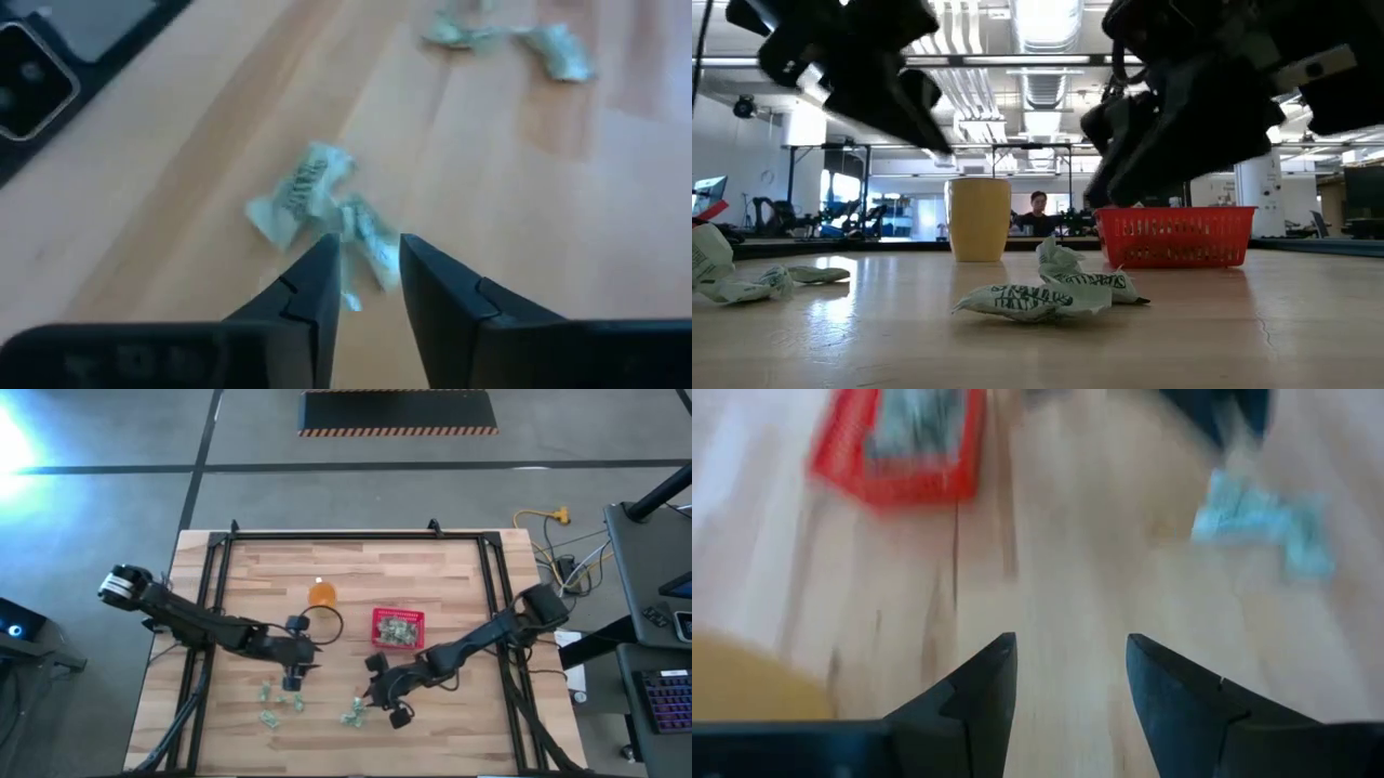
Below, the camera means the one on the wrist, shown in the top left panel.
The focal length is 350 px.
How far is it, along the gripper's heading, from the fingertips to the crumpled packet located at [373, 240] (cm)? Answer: Something like 3.6 cm.
